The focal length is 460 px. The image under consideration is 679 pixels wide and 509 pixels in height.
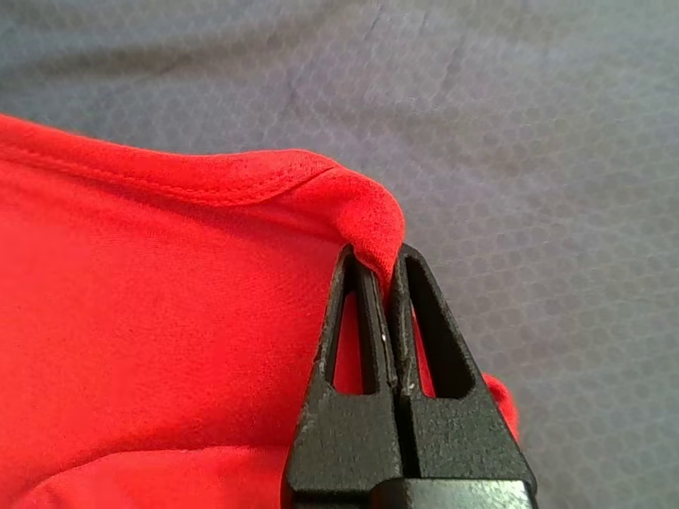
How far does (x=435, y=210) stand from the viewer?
0.181 m

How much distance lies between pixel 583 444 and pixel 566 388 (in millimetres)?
19

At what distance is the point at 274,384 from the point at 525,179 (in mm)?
126

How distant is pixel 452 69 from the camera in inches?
7.96

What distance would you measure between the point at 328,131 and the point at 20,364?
0.149 metres

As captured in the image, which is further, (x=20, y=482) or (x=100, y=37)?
(x=100, y=37)

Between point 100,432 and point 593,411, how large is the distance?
0.549 ft

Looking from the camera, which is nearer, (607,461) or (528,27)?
(607,461)

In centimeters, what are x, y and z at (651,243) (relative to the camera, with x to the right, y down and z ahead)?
(12.2, -0.4, 17.7)

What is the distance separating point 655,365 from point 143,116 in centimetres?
23.1

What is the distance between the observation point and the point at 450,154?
0.188m

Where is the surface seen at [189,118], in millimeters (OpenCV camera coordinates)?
(-67, -61, 205)

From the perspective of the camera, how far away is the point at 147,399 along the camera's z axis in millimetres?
153

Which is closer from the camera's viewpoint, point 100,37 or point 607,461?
point 607,461

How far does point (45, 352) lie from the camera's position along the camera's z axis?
0.161m

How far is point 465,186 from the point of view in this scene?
0.601 ft

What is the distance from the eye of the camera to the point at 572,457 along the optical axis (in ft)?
0.497

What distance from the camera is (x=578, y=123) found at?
0.625 ft

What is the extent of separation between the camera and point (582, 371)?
6.34 inches

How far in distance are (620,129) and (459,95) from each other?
0.070 metres

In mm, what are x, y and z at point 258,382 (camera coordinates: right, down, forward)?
(-27, 43, 154)
